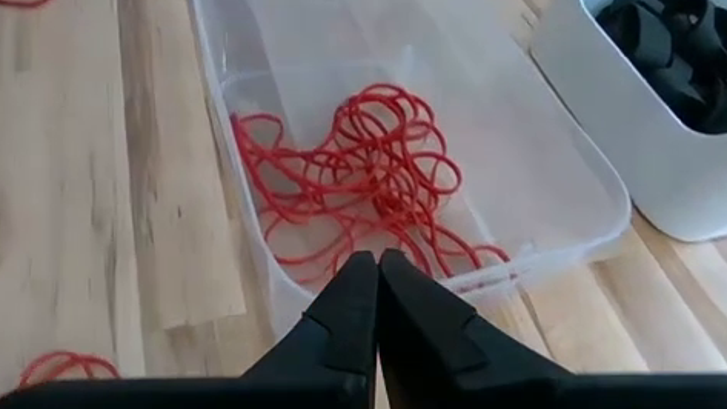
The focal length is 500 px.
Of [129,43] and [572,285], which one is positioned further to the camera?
[129,43]

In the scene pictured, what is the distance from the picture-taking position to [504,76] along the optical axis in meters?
0.348

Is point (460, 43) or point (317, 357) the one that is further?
point (460, 43)

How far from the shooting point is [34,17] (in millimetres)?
290

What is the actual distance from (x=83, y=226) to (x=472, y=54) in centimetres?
27.2

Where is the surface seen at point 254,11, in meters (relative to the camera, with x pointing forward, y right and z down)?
(0.275, -0.062, -0.109)

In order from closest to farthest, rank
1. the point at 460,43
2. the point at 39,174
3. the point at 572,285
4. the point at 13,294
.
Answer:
the point at 13,294 → the point at 39,174 → the point at 572,285 → the point at 460,43

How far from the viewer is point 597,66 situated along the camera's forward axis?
1.005ft

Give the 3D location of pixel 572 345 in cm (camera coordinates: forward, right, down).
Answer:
(24.5, 9.9, 6.7)

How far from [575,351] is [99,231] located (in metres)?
0.230

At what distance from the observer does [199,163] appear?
0.842 feet

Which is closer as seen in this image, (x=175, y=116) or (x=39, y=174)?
(x=39, y=174)

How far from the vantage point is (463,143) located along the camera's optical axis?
11.94 inches

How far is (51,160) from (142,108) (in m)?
0.055

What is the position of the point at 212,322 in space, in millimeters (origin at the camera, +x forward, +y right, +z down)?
(213, -65, 51)

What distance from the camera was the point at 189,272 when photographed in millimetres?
223

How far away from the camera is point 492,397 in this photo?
0.049m

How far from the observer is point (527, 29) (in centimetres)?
38.7

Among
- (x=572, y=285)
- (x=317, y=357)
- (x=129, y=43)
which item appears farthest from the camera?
(x=129, y=43)

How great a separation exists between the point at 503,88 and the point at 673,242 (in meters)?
0.137

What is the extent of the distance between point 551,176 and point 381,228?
0.384 feet

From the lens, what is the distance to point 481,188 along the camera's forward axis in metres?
0.287

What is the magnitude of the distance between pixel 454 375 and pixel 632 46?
12.10 inches
